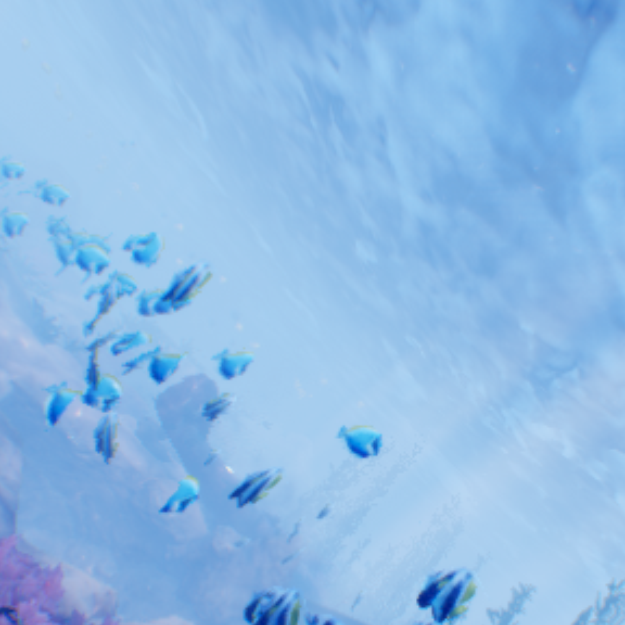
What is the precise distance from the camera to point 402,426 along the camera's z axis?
200 feet

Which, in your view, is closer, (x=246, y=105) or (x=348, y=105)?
(x=348, y=105)

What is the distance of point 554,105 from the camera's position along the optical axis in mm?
15121

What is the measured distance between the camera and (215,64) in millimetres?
32469

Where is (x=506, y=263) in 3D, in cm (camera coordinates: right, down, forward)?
(621, -144, 2190)

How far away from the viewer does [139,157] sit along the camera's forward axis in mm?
70982

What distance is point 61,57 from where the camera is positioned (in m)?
65.3

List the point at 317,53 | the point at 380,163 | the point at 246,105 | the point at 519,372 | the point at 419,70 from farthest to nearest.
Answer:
the point at 246,105, the point at 519,372, the point at 380,163, the point at 317,53, the point at 419,70

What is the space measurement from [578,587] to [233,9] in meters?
44.2

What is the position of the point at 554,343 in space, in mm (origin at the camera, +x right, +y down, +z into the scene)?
(8266, 1103, 22865)

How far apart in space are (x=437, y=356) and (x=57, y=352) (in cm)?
1903

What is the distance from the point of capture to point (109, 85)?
2235 inches

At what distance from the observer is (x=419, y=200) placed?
79.7 feet

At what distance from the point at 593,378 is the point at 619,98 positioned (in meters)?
11.3

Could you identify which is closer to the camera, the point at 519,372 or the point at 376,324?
the point at 519,372

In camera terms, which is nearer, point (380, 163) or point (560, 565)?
point (380, 163)

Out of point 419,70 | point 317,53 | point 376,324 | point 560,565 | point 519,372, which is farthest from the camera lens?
point 560,565

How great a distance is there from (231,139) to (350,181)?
1250cm

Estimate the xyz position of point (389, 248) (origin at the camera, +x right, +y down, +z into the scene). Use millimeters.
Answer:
(3446, -2486, 30274)

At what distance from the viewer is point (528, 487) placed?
39.4m

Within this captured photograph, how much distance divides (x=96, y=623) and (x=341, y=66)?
17502 millimetres

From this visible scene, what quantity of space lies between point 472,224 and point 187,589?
13.7 m

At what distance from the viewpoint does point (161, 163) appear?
63432 mm
